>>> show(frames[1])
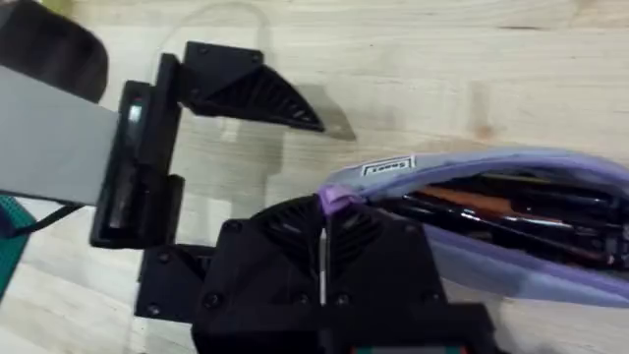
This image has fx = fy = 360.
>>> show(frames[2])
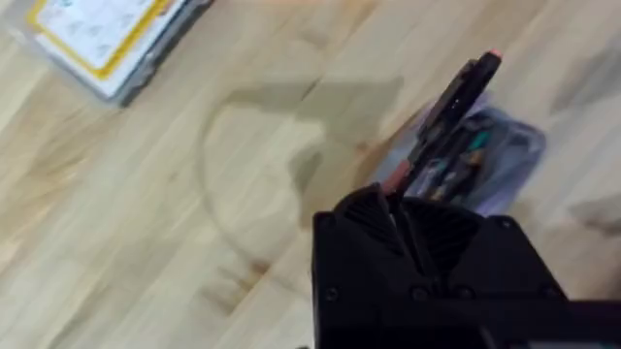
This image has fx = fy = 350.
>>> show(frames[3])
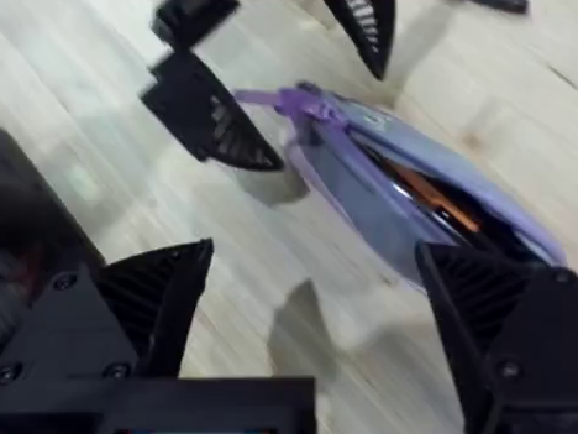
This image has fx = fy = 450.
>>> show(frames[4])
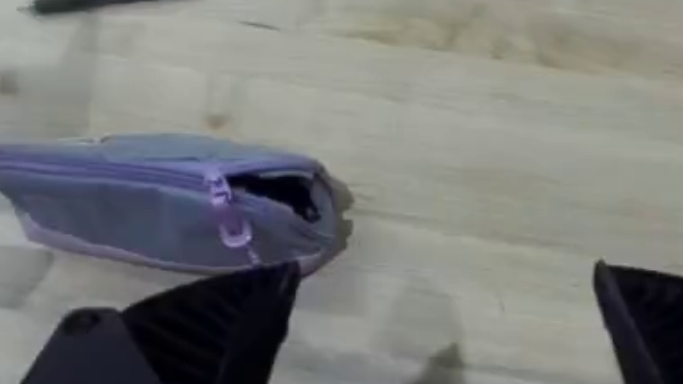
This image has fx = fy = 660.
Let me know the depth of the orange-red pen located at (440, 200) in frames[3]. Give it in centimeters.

27.7

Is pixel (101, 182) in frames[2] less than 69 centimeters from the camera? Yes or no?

yes

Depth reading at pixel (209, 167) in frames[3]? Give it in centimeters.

40.6

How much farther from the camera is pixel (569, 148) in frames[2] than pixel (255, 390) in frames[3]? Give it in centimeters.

28.7

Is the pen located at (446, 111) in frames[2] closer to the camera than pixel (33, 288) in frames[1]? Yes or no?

yes

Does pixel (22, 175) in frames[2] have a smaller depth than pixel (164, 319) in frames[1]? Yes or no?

no

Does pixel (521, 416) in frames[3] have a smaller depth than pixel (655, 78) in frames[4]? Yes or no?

yes

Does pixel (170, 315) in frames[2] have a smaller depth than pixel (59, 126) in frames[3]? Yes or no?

yes

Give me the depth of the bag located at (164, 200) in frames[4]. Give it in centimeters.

40.4

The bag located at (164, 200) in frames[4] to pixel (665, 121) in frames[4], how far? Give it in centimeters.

34.0

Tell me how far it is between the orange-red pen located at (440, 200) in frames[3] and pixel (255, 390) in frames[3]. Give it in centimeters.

20.9

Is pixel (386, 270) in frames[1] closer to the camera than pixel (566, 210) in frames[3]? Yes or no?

yes

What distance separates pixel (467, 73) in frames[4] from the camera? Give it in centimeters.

48.9

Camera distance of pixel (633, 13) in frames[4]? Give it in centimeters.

47.8

